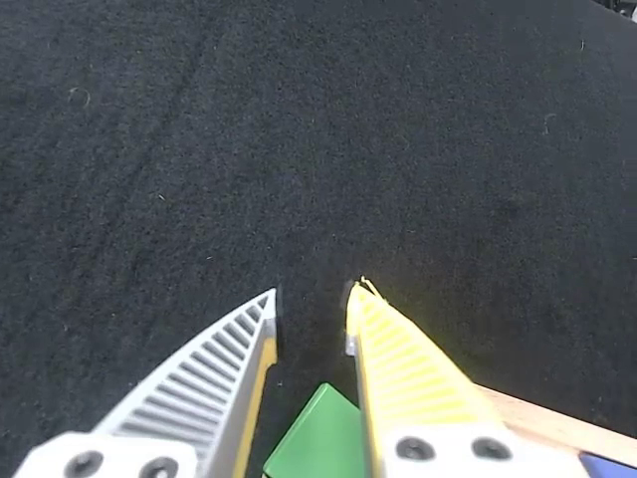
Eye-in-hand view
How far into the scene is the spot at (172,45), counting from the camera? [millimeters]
205 millimeters or so.
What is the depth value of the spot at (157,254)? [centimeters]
Roughly 17 centimeters.
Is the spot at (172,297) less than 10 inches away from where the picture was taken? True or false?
True
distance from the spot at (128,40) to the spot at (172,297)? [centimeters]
Around 12 centimeters.
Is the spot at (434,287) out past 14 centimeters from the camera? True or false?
True
